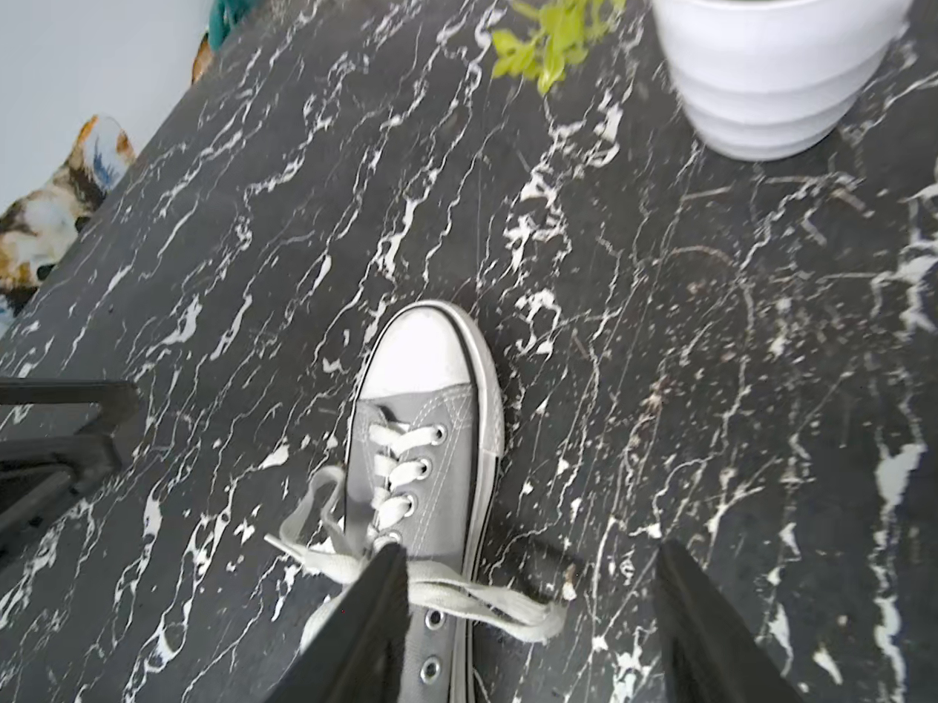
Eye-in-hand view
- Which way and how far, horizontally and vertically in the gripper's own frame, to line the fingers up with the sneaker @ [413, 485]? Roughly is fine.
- Left by 6 centimeters; down by 10 centimeters.
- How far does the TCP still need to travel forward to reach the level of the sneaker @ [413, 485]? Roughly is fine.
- Roughly 11 centimeters.
